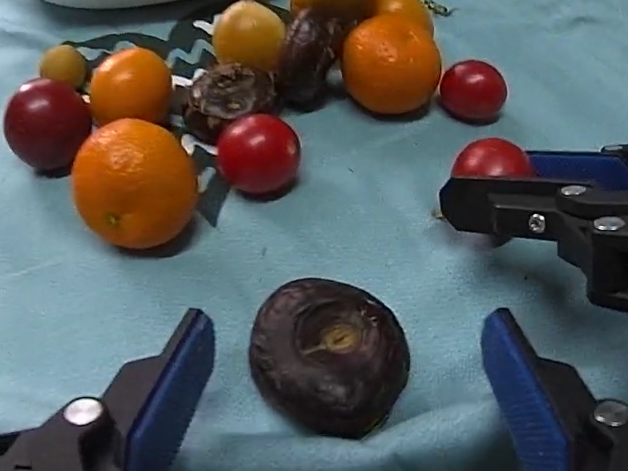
If the picture were rotated 90 degrees to the left, would the red tomato near <259, 152> sit below or above the yellow-green fruit near <65, 65>?
a. above b. below
Answer: a. above
Suppose a robot labels objects in order along a horizontal pass, and the yellow-green fruit near <65, 65> gets a later label than the red tomato near <259, 152>. Did it start at the left or right?
a. right b. left
Answer: a. right
